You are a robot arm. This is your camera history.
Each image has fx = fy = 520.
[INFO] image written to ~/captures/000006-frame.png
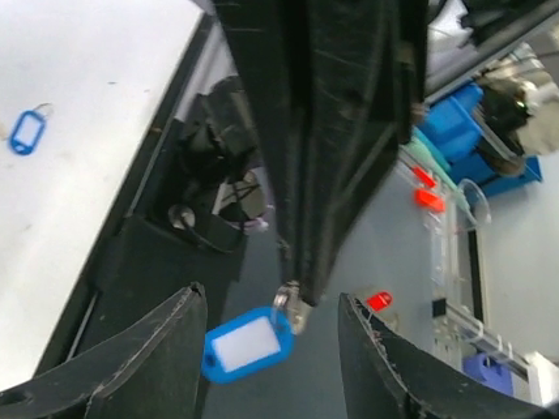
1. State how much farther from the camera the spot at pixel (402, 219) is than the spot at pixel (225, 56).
around 14.6 cm
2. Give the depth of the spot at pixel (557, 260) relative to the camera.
around 240.4 cm
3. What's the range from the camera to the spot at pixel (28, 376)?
around 39.4 cm
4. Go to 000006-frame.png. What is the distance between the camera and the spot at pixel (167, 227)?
around 53.6 cm
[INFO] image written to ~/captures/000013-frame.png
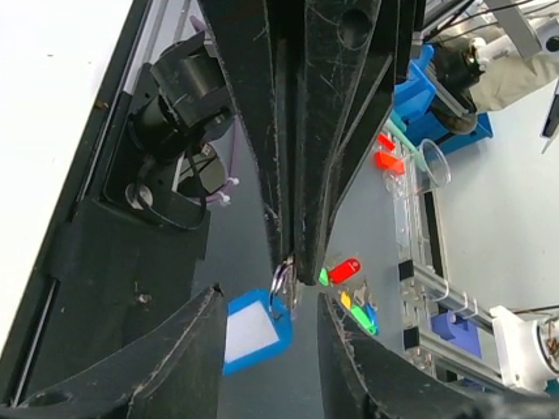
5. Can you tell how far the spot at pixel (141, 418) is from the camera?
around 6.6 cm
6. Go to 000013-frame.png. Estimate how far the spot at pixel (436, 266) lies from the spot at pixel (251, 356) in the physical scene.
around 267.0 cm
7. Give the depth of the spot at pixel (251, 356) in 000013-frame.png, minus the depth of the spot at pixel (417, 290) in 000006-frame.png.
-65.7 cm
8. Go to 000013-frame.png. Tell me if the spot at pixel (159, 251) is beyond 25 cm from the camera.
yep
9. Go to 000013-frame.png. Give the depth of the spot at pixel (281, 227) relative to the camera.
around 15.8 cm
